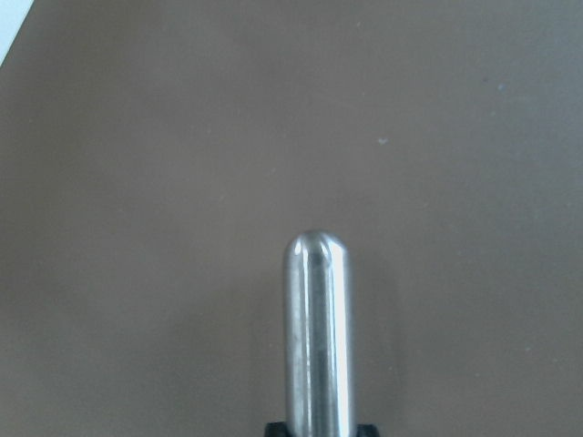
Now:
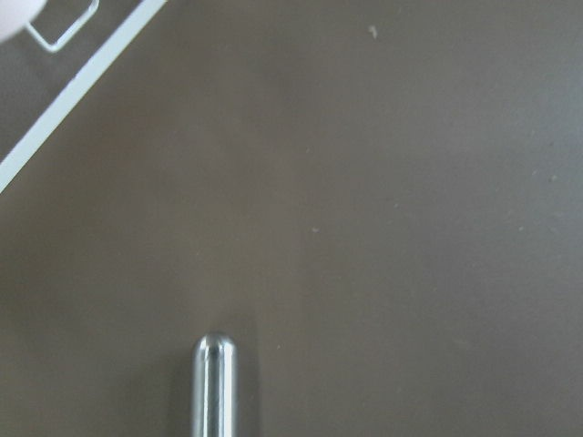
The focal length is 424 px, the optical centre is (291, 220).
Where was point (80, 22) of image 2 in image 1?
out of view
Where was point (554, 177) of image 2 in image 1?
out of view
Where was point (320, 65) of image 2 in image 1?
out of view
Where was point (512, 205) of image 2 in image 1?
out of view
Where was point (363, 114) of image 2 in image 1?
out of view
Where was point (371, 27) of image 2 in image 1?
out of view
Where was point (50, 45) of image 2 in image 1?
out of view
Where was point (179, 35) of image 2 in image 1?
out of view
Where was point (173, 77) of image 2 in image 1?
out of view
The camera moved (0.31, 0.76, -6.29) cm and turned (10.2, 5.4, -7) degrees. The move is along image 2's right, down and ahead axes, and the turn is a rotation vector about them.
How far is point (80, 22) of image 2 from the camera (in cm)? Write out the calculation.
Same point in image 1: out of view, so can't triangulate
Depth ≈ 25.6 cm
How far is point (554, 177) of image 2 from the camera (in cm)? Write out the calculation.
Same point in image 1: out of view, so can't triangulate
Depth ≈ 25.4 cm
